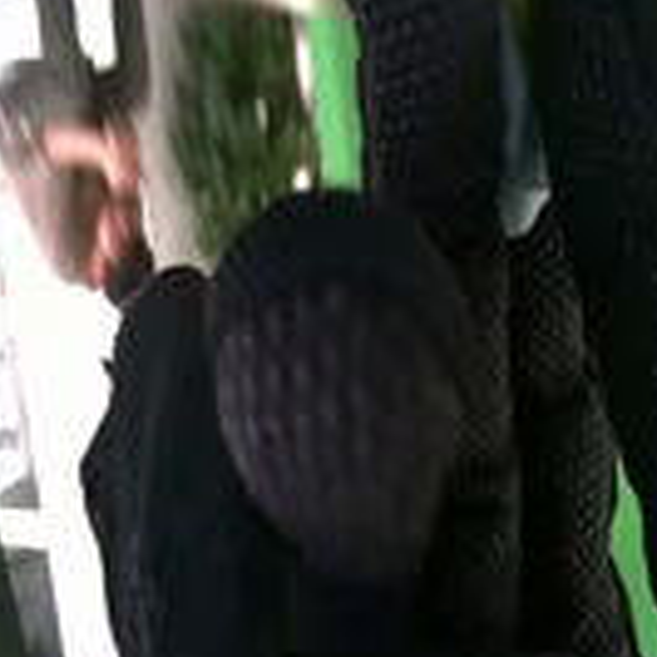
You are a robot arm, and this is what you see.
Find the depth of the point at (116, 155). Give it in meters. Round it.
2.1 m.
How far into the scene is the point at (116, 190), counting from the camera, in meters? Round it.
2.2 m.
Estimate the camera's range to the point at (180, 209). Give it in meters. Round it.
2.9 m.
If I'm looking through this camera, how far away is the point at (244, 200), in meters? Round it.
2.8 m.
Find the depth of the point at (125, 175). Give it in meters. Round it.
2.2 m.
